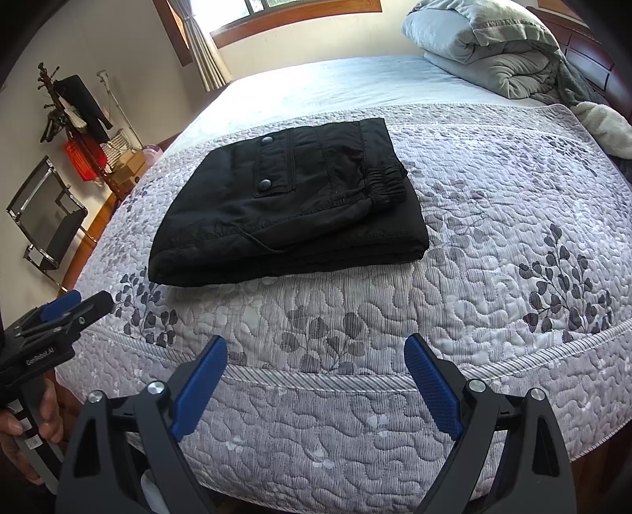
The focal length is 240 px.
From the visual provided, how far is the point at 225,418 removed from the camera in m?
0.213

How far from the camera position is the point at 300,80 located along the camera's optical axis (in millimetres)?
887

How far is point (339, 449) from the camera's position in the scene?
178 mm

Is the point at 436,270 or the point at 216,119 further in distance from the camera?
the point at 216,119

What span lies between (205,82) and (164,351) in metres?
2.262

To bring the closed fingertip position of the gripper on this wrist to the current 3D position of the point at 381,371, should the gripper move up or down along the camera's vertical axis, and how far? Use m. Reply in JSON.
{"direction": "down", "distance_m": 0.062}

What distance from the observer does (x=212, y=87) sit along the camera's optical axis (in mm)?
1559

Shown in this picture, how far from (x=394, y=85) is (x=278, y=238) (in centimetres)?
81.5

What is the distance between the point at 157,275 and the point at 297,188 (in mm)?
209

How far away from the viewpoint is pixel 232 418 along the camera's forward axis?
21.2 centimetres

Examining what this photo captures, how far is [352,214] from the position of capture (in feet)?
0.782

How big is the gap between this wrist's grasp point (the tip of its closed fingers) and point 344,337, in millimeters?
119

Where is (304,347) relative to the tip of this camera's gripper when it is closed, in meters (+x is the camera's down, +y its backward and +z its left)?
(0.045, -0.114, 0.013)

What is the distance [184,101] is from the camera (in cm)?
177.6

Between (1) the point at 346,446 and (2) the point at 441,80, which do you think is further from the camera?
(2) the point at 441,80

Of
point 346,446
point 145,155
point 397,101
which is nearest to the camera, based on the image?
point 346,446

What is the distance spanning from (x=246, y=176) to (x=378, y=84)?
76.4 centimetres

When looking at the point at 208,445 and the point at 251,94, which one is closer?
the point at 208,445

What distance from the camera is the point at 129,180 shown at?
1.821 meters

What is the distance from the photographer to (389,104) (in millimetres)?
558

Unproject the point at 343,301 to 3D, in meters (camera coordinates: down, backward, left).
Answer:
(0.035, -0.259, -0.030)

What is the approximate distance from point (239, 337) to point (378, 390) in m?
0.162

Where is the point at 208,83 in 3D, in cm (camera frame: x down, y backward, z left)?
(-163.1, -150.8, 94.6)

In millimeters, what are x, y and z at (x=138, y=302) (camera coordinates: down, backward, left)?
(57, -328, 301)

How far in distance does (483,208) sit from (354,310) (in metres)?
0.238

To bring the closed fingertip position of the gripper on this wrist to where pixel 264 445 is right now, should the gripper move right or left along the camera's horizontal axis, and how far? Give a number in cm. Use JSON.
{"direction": "left", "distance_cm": 5.2}

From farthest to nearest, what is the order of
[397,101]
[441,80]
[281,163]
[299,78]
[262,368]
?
[299,78]
[441,80]
[397,101]
[281,163]
[262,368]
